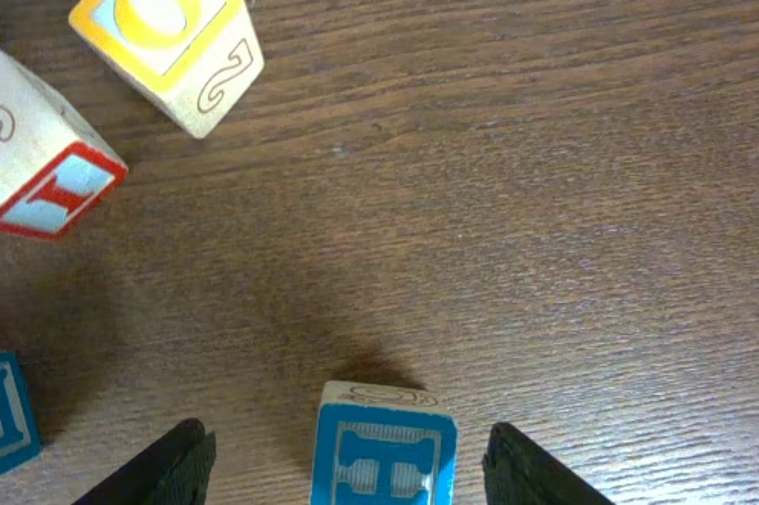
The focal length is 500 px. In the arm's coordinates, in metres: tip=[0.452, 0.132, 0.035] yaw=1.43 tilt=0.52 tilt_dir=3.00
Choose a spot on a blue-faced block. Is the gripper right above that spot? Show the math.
Blue-faced block: at (387, 429)
Going straight down, the gripper lands at: (343, 435)
Error right in the picture ≈ 0.010 m
Error up in the picture ≈ 0.001 m
Picture right, in the arm's axes = (cos(yaw), sin(yaw)) = (cos(1.43), sin(1.43)) = (0.140, 0.990)
Picture up, in the arm's axes = (-sin(yaw), cos(yaw)) = (-0.990, 0.140)
Move = error right × picture right + error up × picture up = 0.010 × (0.140, 0.990) + 0.001 × (-0.990, 0.140) = (0.000, 0.010) m
Target = tip + move = (0.452, 0.132) + (0.000, 0.010) = (0.452, 0.142) m
Distance to move = √(0.000² + 0.010²) = 0.010 m
Lined up (within 0.02 m)? 0.010 < 0.02, so yes
